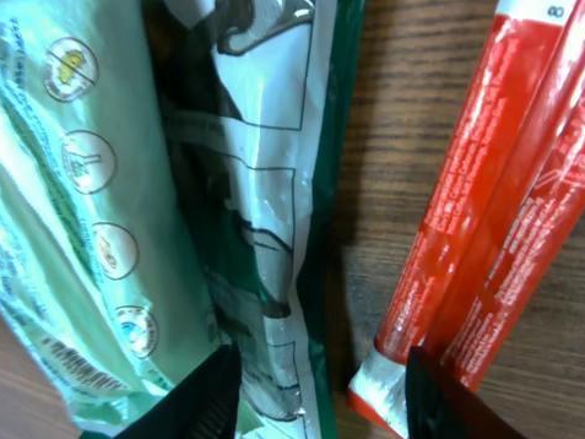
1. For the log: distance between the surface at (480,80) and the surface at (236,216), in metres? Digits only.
0.06
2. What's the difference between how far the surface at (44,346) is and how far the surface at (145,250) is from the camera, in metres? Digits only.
0.03
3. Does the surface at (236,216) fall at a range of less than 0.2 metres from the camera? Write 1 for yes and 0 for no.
1
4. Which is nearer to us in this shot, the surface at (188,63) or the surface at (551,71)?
surface at (551,71)
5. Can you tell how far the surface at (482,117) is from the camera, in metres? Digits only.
0.07
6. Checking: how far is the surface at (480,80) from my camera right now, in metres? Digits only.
0.07
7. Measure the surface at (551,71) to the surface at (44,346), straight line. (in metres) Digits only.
0.14
